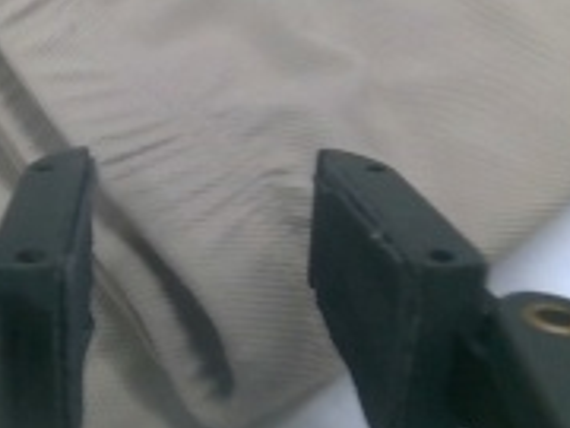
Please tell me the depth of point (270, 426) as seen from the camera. Depth: 10.4 centimeters.
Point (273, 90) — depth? Estimated at 15.2 centimeters.
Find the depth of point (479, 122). Estimated at 15.9 centimeters.
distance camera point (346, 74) I'd estimate 15.9 centimeters.
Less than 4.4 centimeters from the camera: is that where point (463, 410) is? no
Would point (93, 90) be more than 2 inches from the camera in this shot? yes
